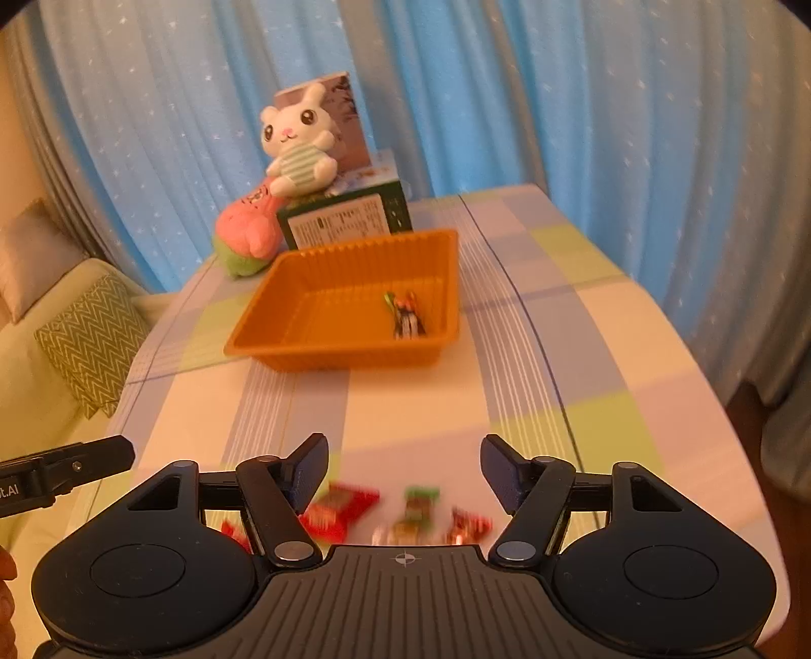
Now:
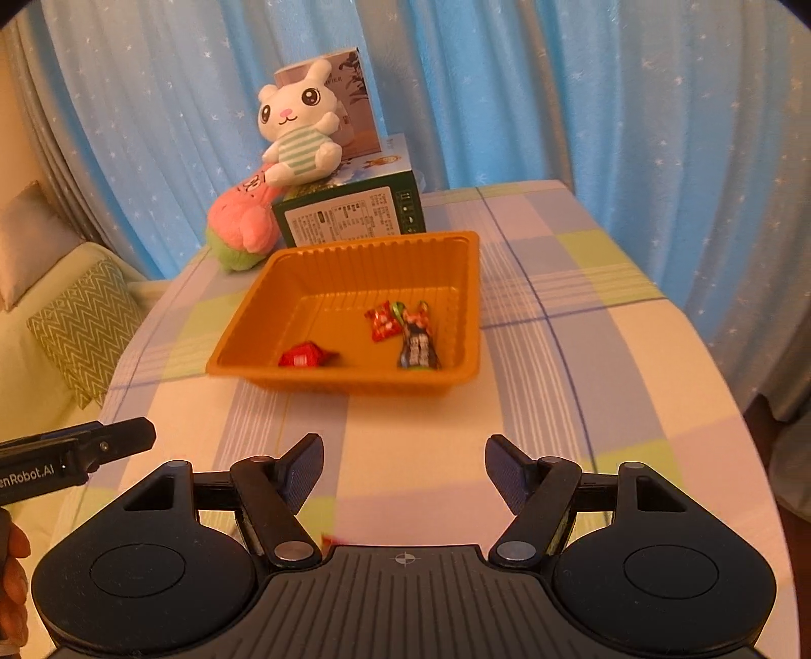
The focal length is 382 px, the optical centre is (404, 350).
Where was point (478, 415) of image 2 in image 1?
[462, 378]
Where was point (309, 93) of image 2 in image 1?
[307, 113]
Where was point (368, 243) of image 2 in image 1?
[362, 243]
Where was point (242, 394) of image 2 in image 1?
[255, 375]
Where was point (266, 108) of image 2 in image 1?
[269, 127]
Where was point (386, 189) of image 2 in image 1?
[377, 196]
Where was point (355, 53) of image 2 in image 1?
[346, 77]
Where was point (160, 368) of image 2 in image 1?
[175, 362]
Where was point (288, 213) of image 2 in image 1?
[291, 220]
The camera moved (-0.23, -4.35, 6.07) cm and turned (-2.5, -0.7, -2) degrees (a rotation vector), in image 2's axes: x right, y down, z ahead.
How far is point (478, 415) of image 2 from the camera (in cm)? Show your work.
Match in image 1: (462, 378)
Lens distortion: small
With the camera's turn undone = (462, 378) rotated by (2.5, 0.7, 2) degrees = (466, 363)
Parallax in y = 363 - 415 = -52 px
Pixels from centre = 363 - 350 = 13 px
Depth = (focal length · move down - pixels from centre · move ahead) / parallax = (382 · (-4.35) - 13 · 6.07) / (-52) = (-1661.7 - 78.91) / (-52) = -1740.61 / (-52) = 33.5 cm
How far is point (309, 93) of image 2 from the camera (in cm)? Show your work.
Match in image 1: (307, 113)
Lens distortion: too large to triangulate
Depth by eye ≈ 42.3 cm
